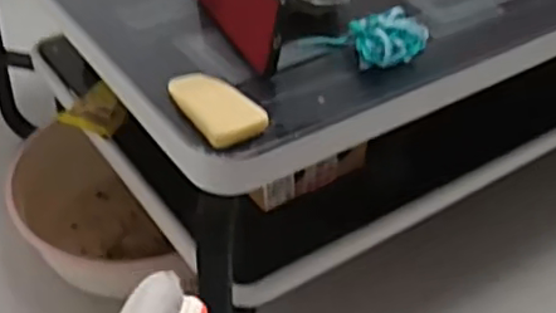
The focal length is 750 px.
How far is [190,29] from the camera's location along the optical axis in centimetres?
72.7

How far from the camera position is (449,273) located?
4.227 ft

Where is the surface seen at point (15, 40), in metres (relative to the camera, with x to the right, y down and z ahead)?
(-0.408, -0.179, 1.120)

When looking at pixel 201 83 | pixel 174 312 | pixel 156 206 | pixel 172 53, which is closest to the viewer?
pixel 174 312

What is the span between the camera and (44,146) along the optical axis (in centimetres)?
109.7

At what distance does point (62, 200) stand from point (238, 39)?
1.778ft

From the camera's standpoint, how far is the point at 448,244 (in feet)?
4.19

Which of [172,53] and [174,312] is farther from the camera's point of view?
[172,53]

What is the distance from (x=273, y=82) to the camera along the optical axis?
649 millimetres

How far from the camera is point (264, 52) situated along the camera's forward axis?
2.051 ft

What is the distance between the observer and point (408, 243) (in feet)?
4.33

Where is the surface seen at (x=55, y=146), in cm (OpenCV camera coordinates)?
(-33.4, -1.4, 110.1)

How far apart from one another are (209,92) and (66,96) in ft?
1.73

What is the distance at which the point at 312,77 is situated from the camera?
65.5cm

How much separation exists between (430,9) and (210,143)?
12.22 inches

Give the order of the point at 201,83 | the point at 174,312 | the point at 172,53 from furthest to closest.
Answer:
the point at 172,53 → the point at 201,83 → the point at 174,312

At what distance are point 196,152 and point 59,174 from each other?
58.5 cm

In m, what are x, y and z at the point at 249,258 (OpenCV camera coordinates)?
(-0.039, 0.135, 1.012)

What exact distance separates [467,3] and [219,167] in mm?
328

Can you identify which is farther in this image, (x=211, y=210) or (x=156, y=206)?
(x=156, y=206)

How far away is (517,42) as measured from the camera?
28.34 inches

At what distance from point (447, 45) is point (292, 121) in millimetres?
187
